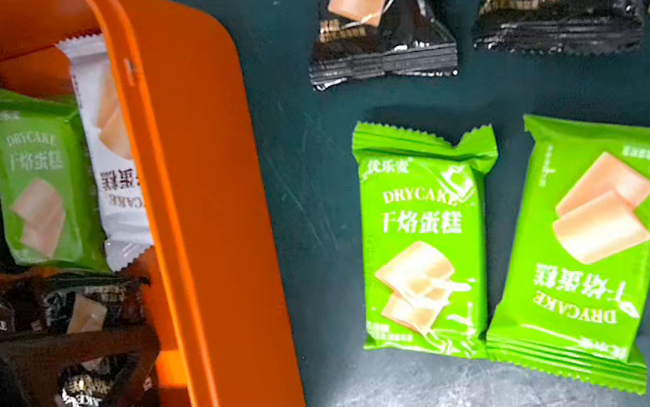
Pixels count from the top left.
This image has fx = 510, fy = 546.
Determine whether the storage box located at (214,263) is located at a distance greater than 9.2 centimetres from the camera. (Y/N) Y
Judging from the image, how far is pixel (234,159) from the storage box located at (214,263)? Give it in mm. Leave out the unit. 40
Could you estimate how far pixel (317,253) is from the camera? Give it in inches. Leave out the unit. 8.5
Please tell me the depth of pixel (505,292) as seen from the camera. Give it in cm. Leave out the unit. 17.0
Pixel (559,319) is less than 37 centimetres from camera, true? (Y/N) Y
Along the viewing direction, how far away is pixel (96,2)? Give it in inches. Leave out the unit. 6.8
